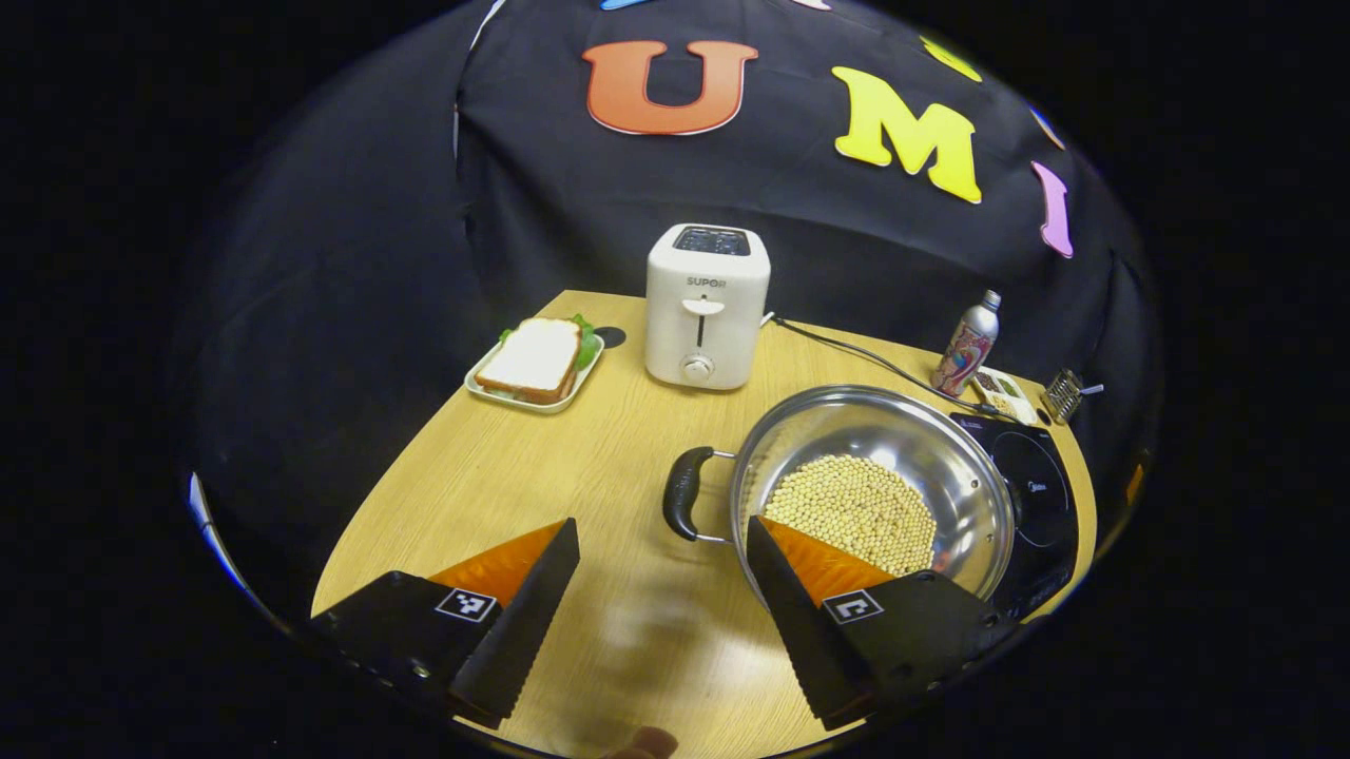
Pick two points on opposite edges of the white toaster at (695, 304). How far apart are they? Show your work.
Real span: about 11.2 cm
Edges: (647, 299), (763, 313)
Apparent span = sqrt((763 - 647)^2 + (313 - 299)^2) = 117 px
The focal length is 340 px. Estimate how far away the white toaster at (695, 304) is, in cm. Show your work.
Distance from the camera = focal length * real span / apparent span = 340 * 11.2 / 117 = 32.5 cm
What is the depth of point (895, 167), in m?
0.391
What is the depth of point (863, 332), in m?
0.618
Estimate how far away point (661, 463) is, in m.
0.292
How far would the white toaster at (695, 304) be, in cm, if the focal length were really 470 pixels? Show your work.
Distance from the camera = focal length * real span / apparent span = 470 * 11.2 / 117 = 45.0 cm
